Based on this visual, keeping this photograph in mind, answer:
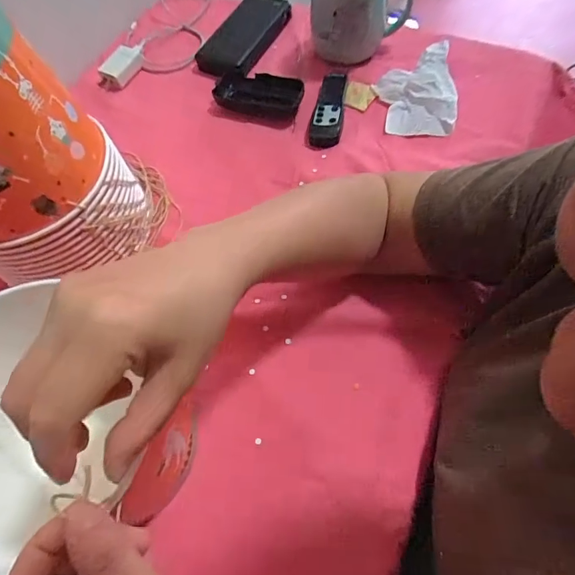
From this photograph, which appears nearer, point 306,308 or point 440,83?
point 306,308

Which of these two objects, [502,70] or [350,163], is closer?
[350,163]

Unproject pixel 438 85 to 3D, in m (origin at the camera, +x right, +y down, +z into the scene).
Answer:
(0.173, -0.231, 0.481)

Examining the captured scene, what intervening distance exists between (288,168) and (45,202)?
0.819 feet

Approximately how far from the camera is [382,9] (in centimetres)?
52.7

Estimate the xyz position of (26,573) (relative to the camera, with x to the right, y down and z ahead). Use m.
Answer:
(-0.105, 0.115, 0.169)

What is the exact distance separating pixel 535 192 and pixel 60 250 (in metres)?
0.39

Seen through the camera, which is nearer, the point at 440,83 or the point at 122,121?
the point at 440,83

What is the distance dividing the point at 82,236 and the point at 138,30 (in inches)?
17.93

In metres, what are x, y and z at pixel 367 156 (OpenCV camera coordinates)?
(0.090, -0.148, 0.475)

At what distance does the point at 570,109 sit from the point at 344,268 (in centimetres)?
36.8

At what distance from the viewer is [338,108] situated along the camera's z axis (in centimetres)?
49.2

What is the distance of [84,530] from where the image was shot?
0.568 ft

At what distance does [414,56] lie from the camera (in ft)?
1.83

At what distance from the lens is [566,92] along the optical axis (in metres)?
0.51

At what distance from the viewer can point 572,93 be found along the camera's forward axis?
0.51 meters

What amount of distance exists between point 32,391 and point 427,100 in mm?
483

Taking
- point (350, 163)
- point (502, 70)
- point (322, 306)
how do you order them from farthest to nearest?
point (502, 70) → point (350, 163) → point (322, 306)

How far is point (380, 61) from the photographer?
54.7 cm

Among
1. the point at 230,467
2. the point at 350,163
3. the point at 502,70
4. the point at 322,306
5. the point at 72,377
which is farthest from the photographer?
the point at 502,70

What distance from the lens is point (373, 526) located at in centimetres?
31.2

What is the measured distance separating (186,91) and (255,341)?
14.61 inches

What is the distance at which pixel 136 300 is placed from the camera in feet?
0.57
